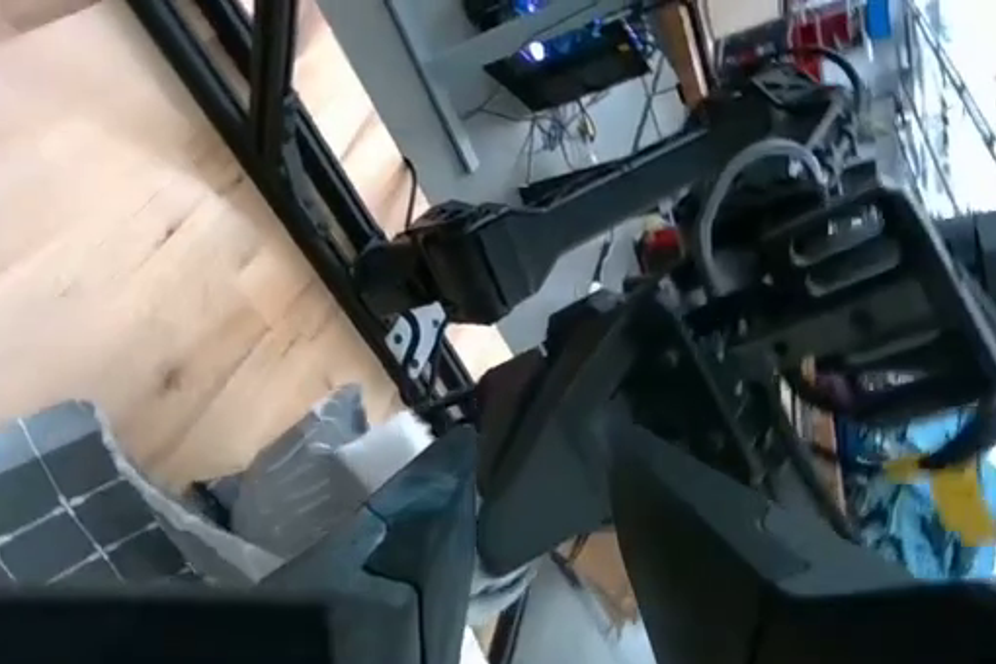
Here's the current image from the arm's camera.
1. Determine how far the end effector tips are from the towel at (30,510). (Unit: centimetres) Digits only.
30.7
